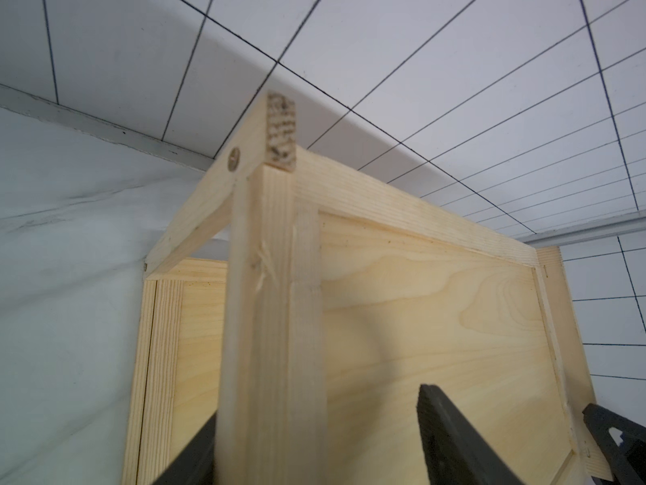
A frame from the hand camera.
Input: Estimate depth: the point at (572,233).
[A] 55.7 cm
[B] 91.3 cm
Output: [A] 55.7 cm
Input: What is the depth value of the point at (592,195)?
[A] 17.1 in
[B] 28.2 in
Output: [A] 17.1 in
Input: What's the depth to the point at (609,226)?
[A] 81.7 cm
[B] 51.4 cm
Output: [B] 51.4 cm
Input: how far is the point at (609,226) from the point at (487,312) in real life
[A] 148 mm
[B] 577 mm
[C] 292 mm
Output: [B] 577 mm
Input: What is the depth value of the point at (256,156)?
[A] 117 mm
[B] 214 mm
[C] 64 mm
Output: [C] 64 mm
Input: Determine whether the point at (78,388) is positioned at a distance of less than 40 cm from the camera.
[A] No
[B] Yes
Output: [B] Yes
